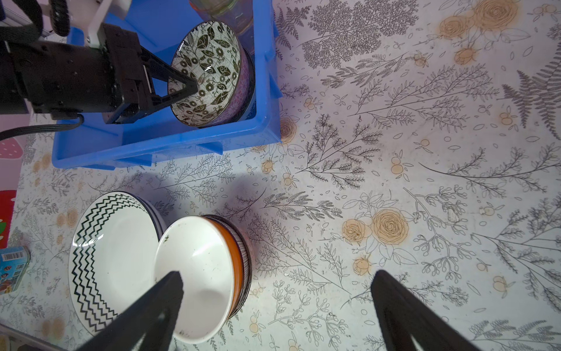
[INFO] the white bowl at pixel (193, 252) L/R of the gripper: left
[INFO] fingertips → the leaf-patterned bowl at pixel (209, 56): 0.277 meters
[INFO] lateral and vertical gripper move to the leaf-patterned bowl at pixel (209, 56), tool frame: left 0.089 meters, up 0.097 meters
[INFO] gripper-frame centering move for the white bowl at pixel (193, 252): left 0.104 meters, down 0.114 meters
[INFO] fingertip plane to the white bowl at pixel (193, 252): 0.121 meters
